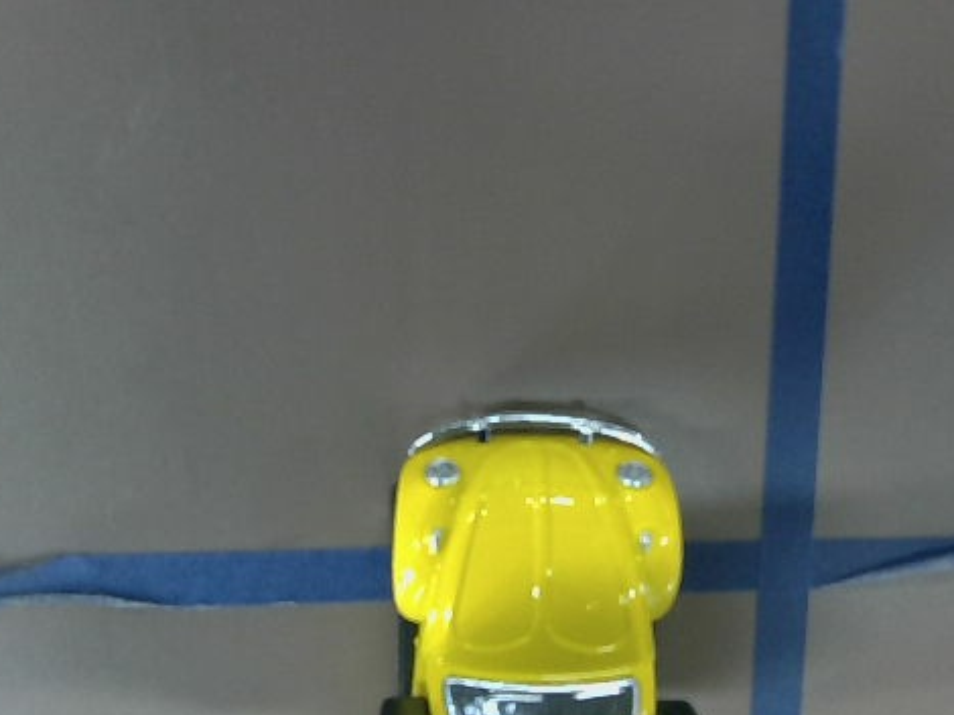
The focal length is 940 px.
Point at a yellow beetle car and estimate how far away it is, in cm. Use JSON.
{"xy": [534, 518], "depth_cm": 14.9}
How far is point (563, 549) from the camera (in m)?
0.148
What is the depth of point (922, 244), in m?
0.170
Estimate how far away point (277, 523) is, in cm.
16.9
